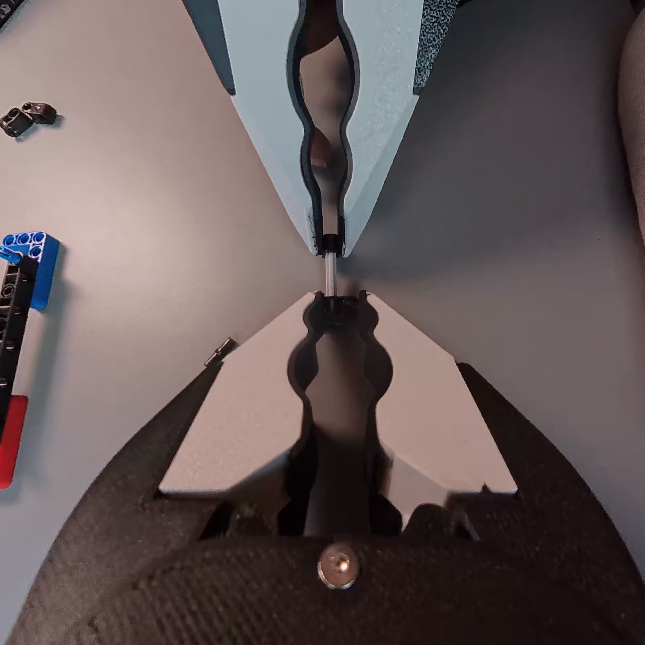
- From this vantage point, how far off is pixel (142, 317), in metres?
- 0.171m
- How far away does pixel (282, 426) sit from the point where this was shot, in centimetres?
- 7.7cm
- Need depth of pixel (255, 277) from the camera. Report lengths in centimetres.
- 16.8cm
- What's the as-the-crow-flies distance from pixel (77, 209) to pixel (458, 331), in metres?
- 0.205m
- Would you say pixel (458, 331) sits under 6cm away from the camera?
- no
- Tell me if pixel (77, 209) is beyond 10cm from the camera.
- yes
